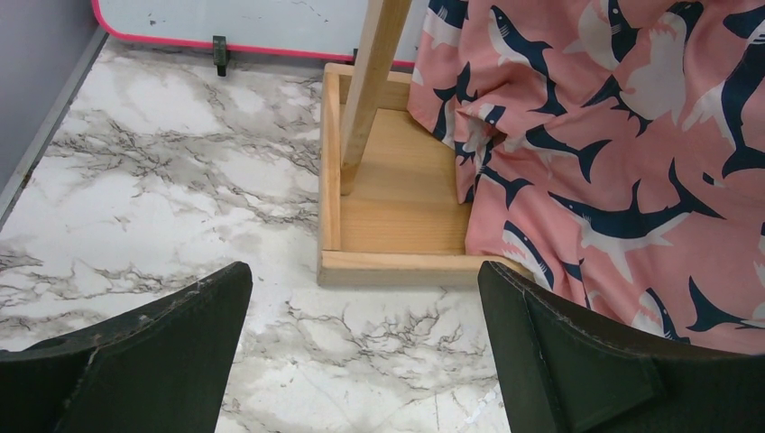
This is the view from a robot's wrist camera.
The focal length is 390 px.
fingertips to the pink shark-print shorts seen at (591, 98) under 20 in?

yep

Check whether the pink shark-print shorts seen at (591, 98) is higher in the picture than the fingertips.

yep

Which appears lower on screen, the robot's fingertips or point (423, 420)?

point (423, 420)

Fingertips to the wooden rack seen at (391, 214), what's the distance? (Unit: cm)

about 27.2 cm

